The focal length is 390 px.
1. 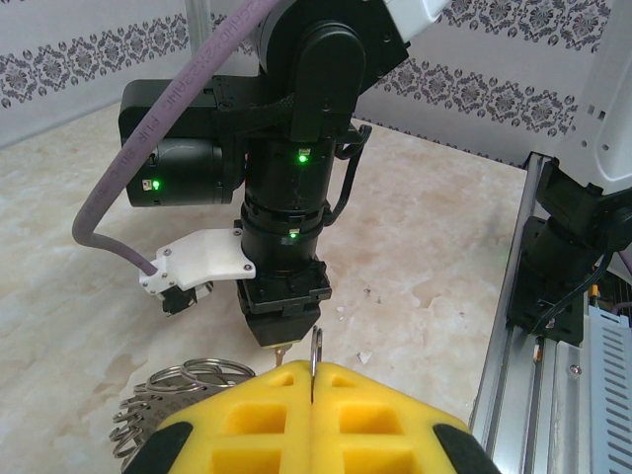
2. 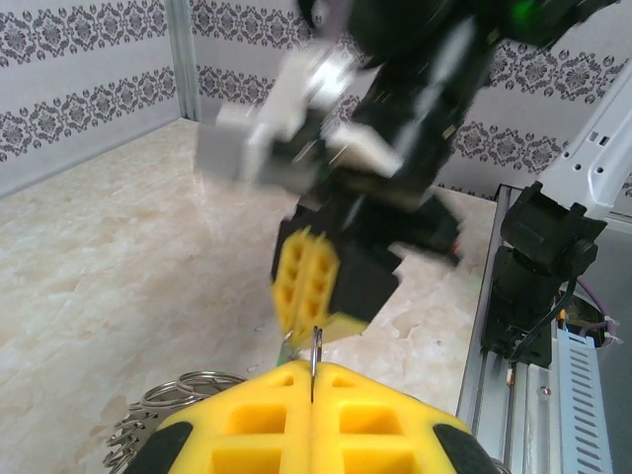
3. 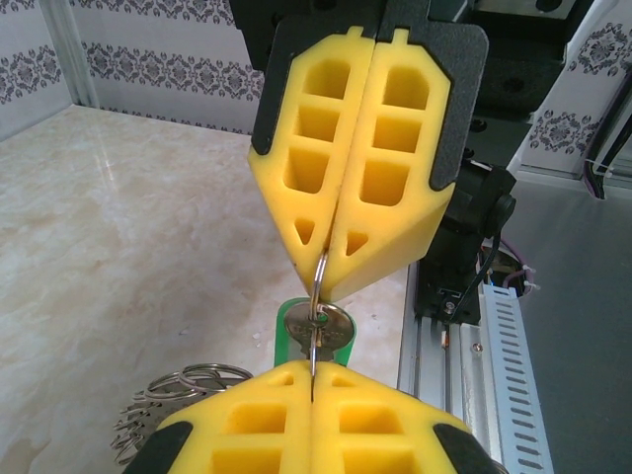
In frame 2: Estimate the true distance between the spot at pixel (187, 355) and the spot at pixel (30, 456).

approx. 0.145 m

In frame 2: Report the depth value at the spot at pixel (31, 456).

approx. 0.313 m

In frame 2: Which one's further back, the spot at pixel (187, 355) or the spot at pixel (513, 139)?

the spot at pixel (513, 139)

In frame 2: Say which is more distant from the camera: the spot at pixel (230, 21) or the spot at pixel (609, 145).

the spot at pixel (230, 21)

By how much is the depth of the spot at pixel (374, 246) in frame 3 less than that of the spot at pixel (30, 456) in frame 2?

0.223 m

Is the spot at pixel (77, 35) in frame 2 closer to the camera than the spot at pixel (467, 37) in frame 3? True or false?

false

